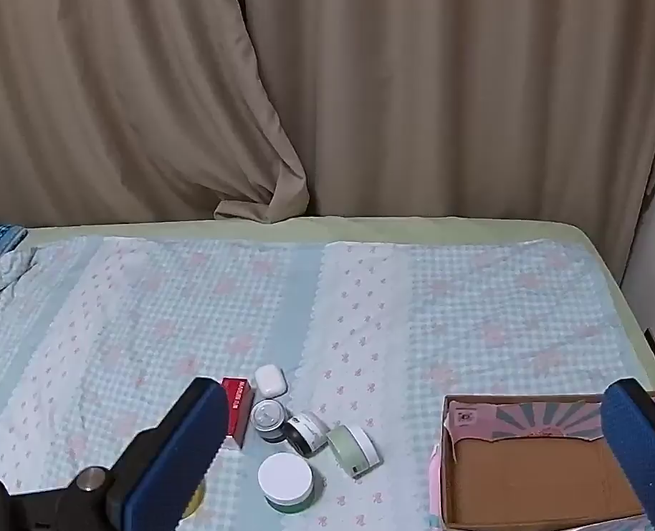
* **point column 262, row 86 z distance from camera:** 817 mm
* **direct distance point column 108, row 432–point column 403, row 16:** 913 mm
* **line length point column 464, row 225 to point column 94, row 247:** 897 mm
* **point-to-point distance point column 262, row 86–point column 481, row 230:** 553 mm
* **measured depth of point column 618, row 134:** 787 mm
